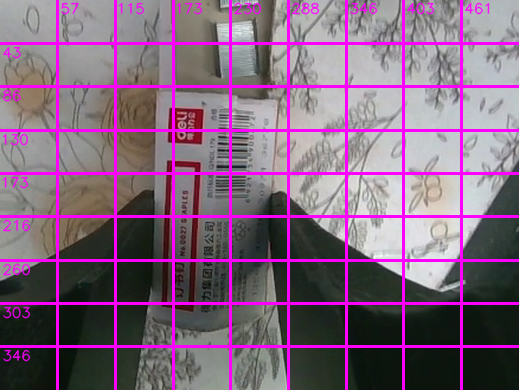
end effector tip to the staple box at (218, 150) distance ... 25 millimetres
